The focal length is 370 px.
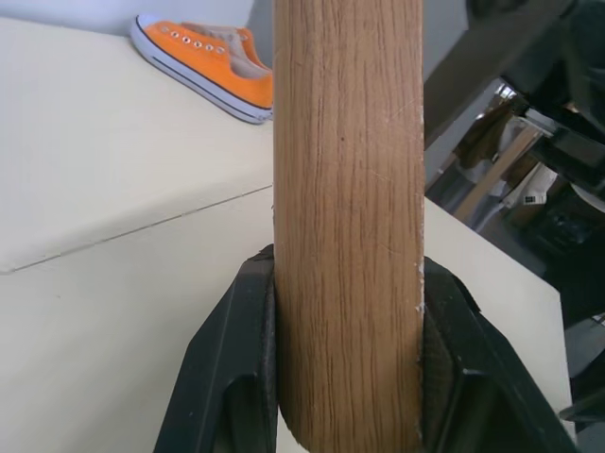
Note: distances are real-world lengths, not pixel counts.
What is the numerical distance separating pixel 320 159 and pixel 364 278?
2.4 centimetres

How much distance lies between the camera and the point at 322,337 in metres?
0.070

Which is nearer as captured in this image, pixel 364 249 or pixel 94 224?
pixel 364 249

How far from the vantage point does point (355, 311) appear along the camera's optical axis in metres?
0.069

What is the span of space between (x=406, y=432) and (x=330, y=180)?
0.163ft

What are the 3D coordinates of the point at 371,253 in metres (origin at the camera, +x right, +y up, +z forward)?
(0.013, -0.005, 0.070)

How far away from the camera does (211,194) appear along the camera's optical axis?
35.7 centimetres

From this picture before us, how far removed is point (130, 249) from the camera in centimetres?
26.5

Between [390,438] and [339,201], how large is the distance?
0.150 feet

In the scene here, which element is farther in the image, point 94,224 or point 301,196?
point 94,224

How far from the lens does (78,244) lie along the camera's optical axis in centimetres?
24.8

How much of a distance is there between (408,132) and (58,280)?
231 millimetres

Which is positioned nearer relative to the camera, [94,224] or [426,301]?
[426,301]

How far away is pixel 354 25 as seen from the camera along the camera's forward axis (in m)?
0.072

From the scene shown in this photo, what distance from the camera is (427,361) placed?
6.8cm

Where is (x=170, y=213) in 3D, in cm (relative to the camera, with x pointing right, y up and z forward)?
(-10.9, 1.2, 31.2)

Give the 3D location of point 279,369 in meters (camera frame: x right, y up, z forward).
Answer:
(-0.004, -0.029, 0.077)

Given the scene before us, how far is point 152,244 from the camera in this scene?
0.909 ft

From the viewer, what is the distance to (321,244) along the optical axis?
0.231ft

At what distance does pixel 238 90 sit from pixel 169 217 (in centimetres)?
30.6

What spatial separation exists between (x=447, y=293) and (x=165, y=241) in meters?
0.251
